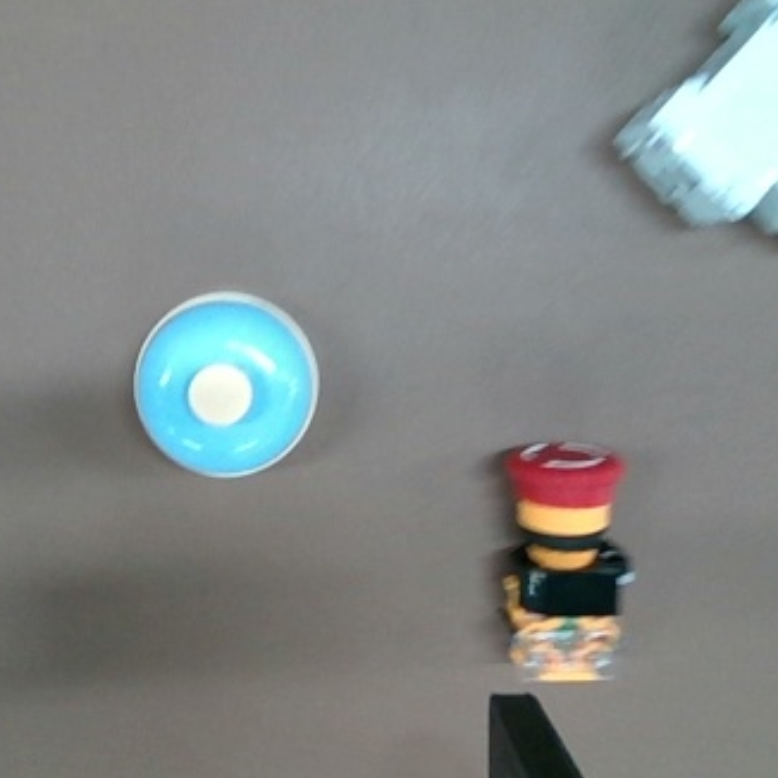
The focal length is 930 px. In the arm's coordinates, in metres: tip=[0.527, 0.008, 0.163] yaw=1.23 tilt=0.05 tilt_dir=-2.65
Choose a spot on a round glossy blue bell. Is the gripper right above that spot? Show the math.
Round glossy blue bell: pixel (227, 375)
Where the gripper would land: (259, 502)
Error right in the picture ~ -0.008 m
Error up in the picture ~ 0.049 m
Picture right, in the arm's axes = (cos(yaw), sin(yaw)) = (cos(1.23), sin(1.23)) = (0.334, 0.942)
Picture up, in the arm's axes = (-sin(yaw), cos(yaw)) = (-0.942, 0.334)
Move = error right * picture right + error up * picture up = -0.008 * (0.334, 0.942) + 0.049 * (-0.942, 0.334) = (-0.049, 0.009) m
Goal = tip + move = (0.527, 0.008) + (-0.049, 0.009) = (0.478, 0.017) m
Distance to move = sqrt((-0.049)**2 + 0.009**2) = 0.050 m
Lined up (within 0.02 m)? 0.050 >= 0.02, so no
